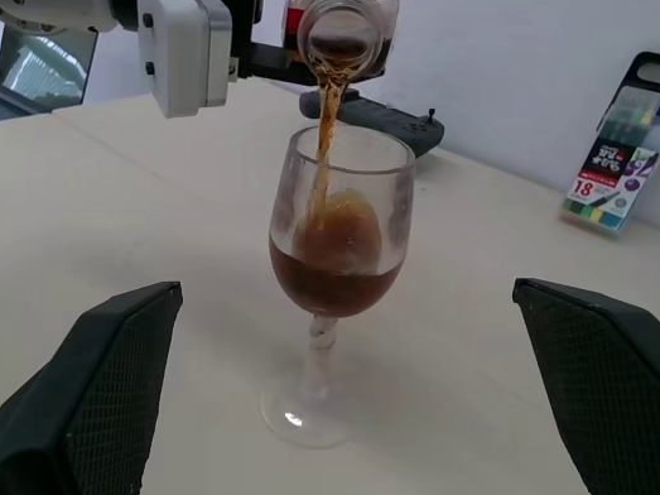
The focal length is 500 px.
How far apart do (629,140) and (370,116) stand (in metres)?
0.293

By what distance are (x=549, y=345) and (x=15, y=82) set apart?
122.5 cm

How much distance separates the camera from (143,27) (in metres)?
0.193

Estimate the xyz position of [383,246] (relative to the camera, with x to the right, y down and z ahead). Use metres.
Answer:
(0.024, 0.000, 0.230)

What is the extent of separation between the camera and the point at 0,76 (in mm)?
1034

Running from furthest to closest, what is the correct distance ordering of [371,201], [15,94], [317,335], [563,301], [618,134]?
[15,94] > [618,134] > [317,335] > [371,201] > [563,301]

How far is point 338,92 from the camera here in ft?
0.772

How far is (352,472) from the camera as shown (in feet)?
0.882

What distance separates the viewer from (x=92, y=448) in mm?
62

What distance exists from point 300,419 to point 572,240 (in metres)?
0.397

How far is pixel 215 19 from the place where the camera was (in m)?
0.176

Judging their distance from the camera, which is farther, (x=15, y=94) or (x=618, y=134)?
(x=15, y=94)

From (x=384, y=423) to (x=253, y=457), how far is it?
82 mm

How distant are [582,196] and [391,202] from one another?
429 millimetres

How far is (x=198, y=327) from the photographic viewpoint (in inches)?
13.64

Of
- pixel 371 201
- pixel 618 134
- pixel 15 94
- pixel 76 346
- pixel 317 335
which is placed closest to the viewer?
pixel 76 346

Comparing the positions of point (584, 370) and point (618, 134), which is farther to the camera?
point (618, 134)

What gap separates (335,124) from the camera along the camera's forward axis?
23.8 centimetres

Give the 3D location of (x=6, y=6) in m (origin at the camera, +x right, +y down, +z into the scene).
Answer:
(-0.155, -0.116, 0.228)

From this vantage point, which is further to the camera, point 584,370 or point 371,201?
point 371,201

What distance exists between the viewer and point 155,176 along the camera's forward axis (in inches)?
21.19

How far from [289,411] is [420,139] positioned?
0.414 m

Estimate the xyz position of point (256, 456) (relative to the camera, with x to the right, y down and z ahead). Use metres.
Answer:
(-0.040, 0.114, 0.268)
